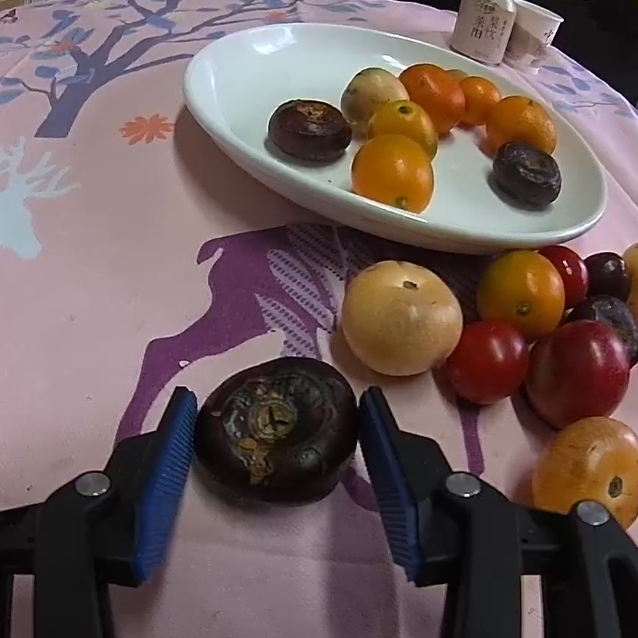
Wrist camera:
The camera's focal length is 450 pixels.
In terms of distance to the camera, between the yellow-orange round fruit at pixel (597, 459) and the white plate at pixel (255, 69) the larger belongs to the white plate.
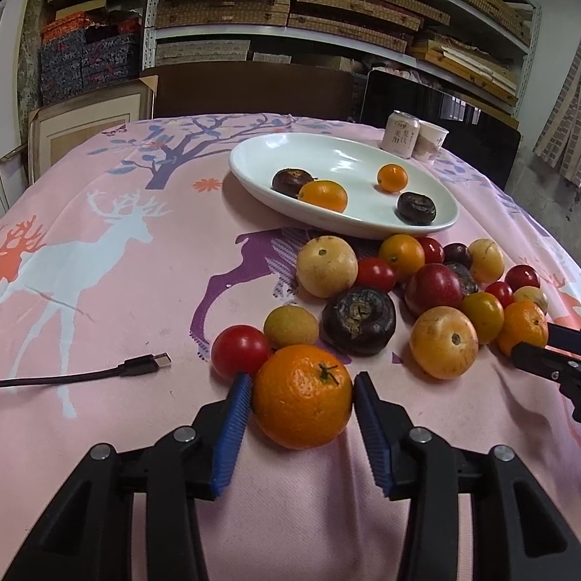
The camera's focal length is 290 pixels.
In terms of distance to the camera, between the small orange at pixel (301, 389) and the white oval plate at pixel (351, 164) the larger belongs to the white oval plate.
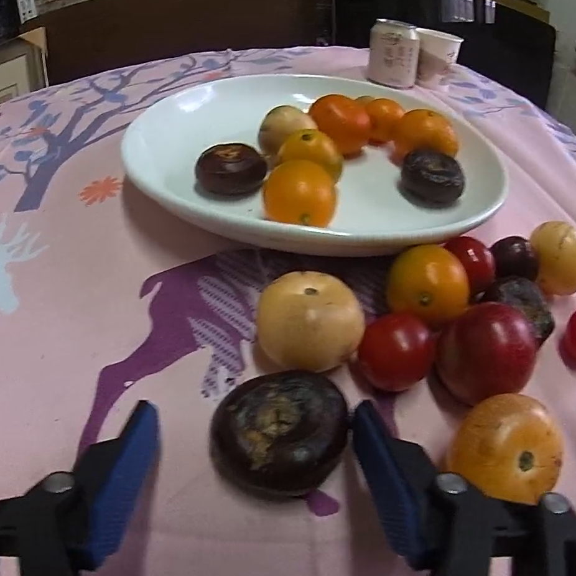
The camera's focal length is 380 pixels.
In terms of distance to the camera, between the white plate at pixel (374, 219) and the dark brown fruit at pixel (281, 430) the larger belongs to the white plate.
